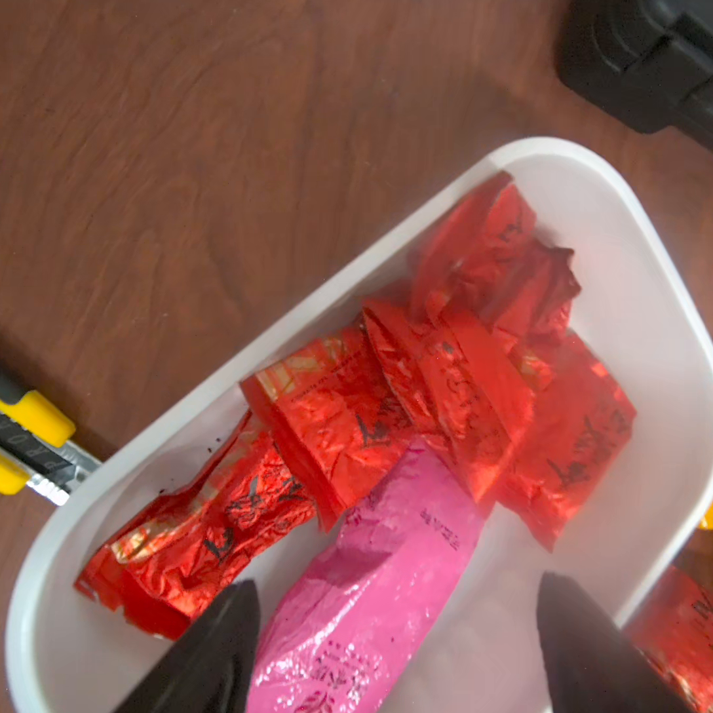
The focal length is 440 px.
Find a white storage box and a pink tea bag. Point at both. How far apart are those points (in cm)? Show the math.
White storage box: at (77, 656), depth ~ 12.9 cm
Pink tea bag: at (352, 620), depth ~ 16.3 cm
Offset across the image ~ 7.8 cm
Depth offset = 16.3 - 12.9 = 3.4 cm
Distance = sqrt(offset across the image**2 + depth offset**2) = sqrt(7.8**2 + 3.4**2) = 8.5 cm
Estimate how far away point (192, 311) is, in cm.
18.3
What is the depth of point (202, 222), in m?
0.185
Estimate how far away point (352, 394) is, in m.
0.162
